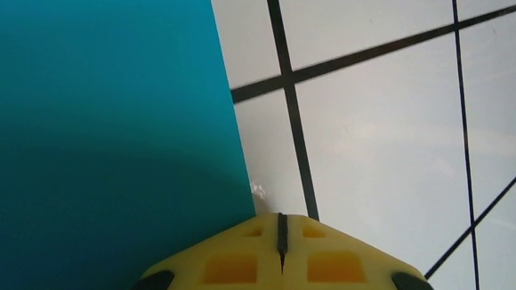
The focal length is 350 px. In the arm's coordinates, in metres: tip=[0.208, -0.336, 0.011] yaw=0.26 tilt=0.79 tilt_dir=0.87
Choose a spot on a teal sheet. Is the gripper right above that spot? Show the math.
Teal sheet: pixel (120, 168)
Going straight down, the gripper lands at: (273, 228)
Offset right in the image ~ -0.040 m
Offset up in the image ~ 0.023 m
Image right, in the arm's axes = (cos(yaw), sin(yaw)) = (cos(0.26), sin(0.26)) = (0.966, 0.257)
Image up, in the arm's axes = (-sin(yaw), cos(yaw)) = (-0.257, 0.966)
Move = offset right * image right + offset up * image up = -0.040 * (0.966, 0.257) + 0.023 * (-0.257, 0.966) = (-0.045, 0.012) m
New position = tip + move = (0.208, -0.336) + (-0.045, 0.012) = (0.163, -0.324) m
Distance to move = sqrt((-0.045)**2 + 0.012**2) = 0.047 m
Lined up (within 0.02 m)? 0.047 >= 0.02, so no
